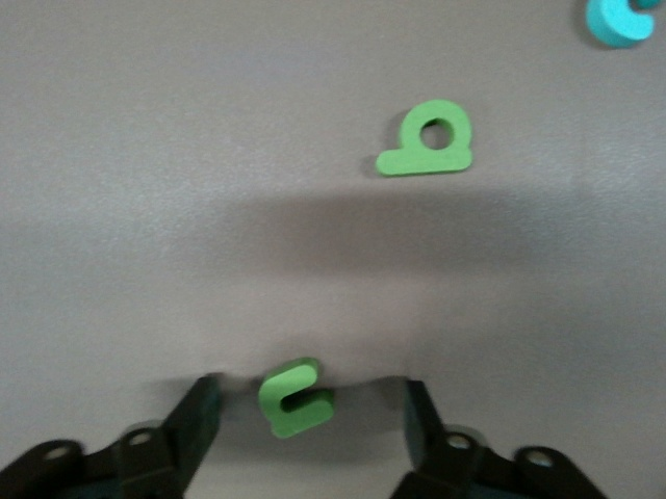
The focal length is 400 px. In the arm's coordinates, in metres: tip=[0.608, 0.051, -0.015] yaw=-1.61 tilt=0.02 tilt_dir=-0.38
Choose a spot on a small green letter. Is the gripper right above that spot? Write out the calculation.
Small green letter: pixel (296, 398)
Going straight down, the gripper lands at: (310, 406)
Offset right in the image: about -0.005 m
Offset up in the image: about 0.009 m
Image right, in the arm's axes = (cos(yaw), sin(yaw)) = (cos(-1.61), sin(-1.61)) = (-0.039, -0.999)
Image up, in the arm's axes = (-sin(yaw), cos(yaw)) = (0.999, -0.039)
Move = offset right * image right + offset up * image up = -0.005 * (-0.039, -0.999) + 0.009 * (0.999, -0.039) = (0.009, 0.005) m
New position = tip + move = (0.608, 0.051) + (0.009, 0.005) = (0.617, 0.056) m
Distance to move = sqrt(0.009^2 + 0.005^2) = 0.010 m
Lined up (within 0.02 m)? 0.010 < 0.02, so yes
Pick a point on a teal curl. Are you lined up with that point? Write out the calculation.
Teal curl: pixel (619, 18)
Going straight down, the gripper lands at: (310, 406)
Offset right in the image: about 0.107 m
Offset up in the image: about 0.140 m
Image right, in the arm's axes = (cos(yaw), sin(yaw)) = (cos(-1.61), sin(-1.61)) = (-0.039, -0.999)
Image up, in the arm's axes = (-sin(yaw), cos(yaw)) = (0.999, -0.039)
Move = offset right * image right + offset up * image up = 0.107 * (-0.039, -0.999) + 0.140 * (0.999, -0.039) = (0.136, -0.112) m
New position = tip + move = (0.608, 0.051) + (0.136, -0.112) = (0.744, -0.061) m
Distance to move = sqrt(0.136^2 + (-0.112)^2) = 0.176 m
Lined up (within 0.02 m)? 0.176 >= 0.02, so no
